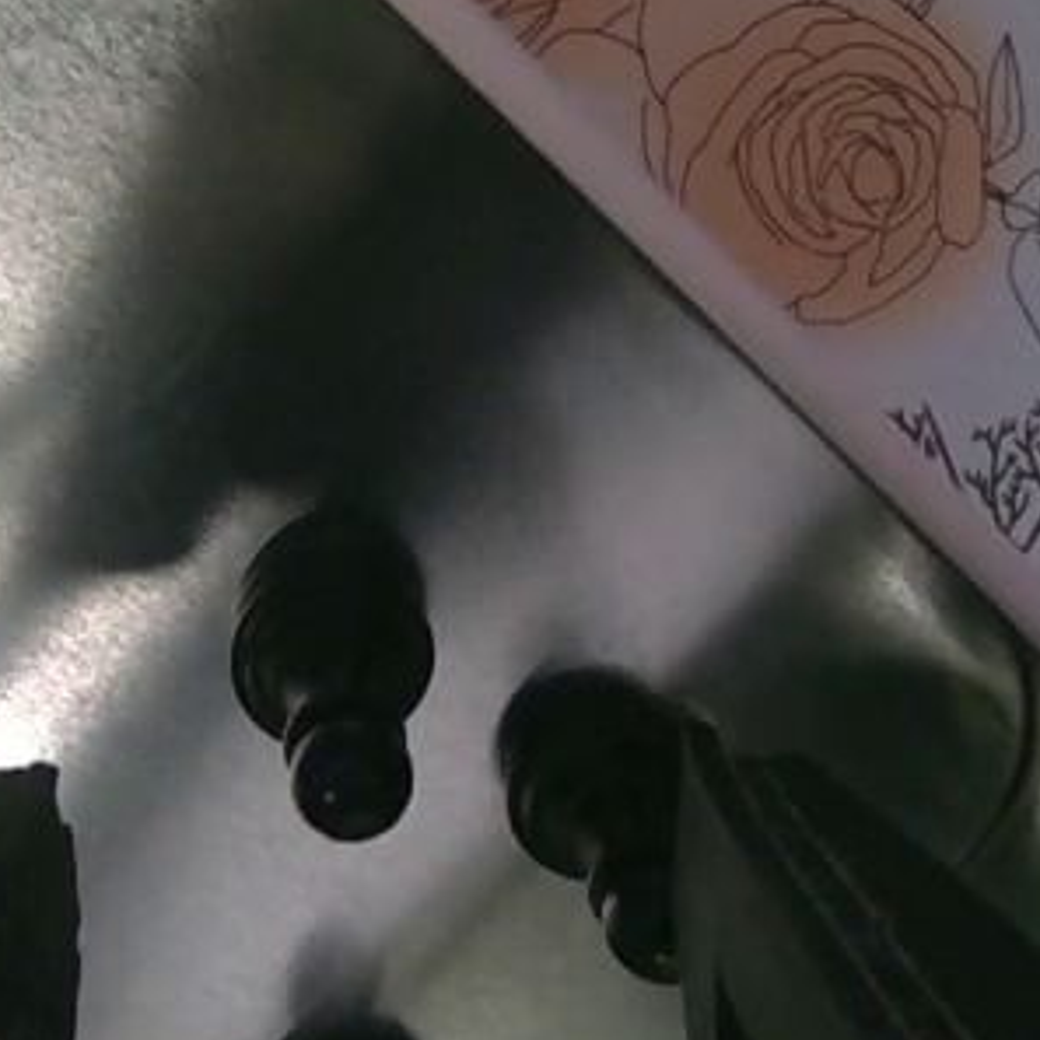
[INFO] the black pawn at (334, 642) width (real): 0.015 metres
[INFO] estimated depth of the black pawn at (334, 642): 0.114 metres
